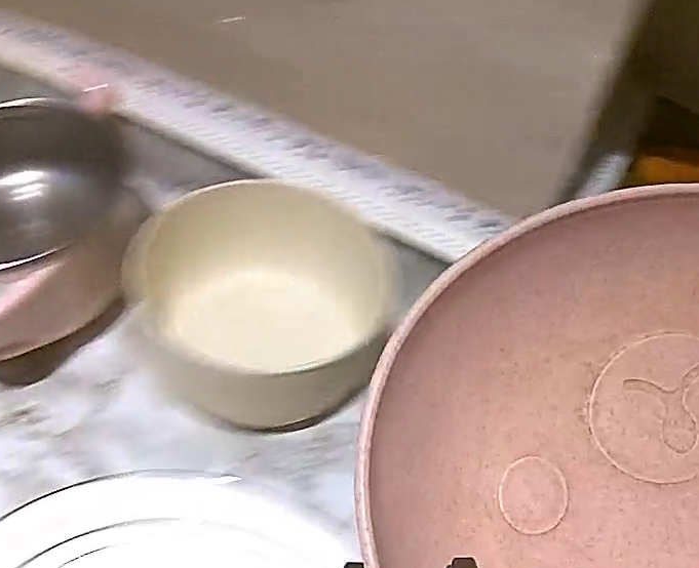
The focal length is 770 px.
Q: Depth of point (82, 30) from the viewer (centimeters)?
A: 39.8 centimeters.
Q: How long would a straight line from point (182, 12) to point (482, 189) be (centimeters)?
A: 16.9 centimeters.
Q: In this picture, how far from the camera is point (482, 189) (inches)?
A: 13.4 inches.
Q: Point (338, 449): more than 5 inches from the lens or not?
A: Yes.
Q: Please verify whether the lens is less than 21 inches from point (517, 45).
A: Yes.
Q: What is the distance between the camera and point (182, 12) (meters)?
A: 0.359 meters.
